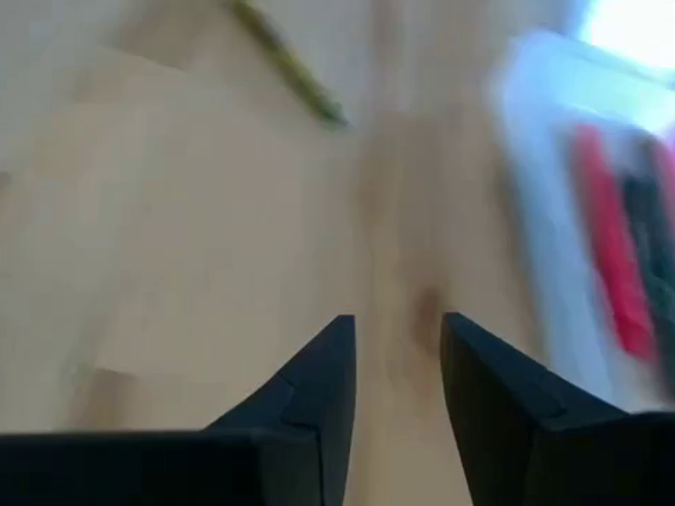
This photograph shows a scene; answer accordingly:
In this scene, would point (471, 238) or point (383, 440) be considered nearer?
point (383, 440)

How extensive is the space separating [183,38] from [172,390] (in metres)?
0.150

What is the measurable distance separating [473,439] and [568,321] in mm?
138

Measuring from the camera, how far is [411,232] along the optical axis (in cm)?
19.2

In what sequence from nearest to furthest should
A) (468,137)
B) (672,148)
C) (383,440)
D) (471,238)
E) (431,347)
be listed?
(383,440) → (431,347) → (471,238) → (468,137) → (672,148)

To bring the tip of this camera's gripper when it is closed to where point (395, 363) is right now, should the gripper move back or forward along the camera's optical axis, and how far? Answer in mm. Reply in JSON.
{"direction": "forward", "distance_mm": 52}

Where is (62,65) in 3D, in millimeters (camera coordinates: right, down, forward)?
(-103, -70, 174)

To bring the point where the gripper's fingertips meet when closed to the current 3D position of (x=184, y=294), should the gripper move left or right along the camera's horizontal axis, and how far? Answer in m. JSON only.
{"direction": "left", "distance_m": 0.063}

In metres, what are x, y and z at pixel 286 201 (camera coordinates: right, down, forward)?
(-0.020, -0.020, 0.178)

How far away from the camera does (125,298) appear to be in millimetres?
142

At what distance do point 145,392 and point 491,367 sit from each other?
0.101 meters

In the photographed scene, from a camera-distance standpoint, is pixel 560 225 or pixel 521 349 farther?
pixel 560 225

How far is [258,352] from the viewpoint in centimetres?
14.7

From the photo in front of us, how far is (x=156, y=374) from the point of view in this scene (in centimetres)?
13.5

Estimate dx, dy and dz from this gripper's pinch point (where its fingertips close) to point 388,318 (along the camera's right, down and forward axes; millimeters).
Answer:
(5, 5, 60)

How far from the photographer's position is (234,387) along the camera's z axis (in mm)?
140

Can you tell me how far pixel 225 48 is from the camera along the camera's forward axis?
206mm

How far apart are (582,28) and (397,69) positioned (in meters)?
0.200

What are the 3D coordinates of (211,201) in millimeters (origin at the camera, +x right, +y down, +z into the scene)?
(-45, -19, 168)

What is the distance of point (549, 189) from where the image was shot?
0.221 metres

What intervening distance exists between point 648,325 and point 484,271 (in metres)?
0.084

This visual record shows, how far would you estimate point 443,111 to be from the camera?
23.8 centimetres

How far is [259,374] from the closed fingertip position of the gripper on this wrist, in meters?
0.056

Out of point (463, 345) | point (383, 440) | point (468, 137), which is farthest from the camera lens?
point (468, 137)

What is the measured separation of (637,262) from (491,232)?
0.081 m

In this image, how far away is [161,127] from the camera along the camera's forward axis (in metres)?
0.175

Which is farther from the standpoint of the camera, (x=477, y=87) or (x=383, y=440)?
(x=477, y=87)
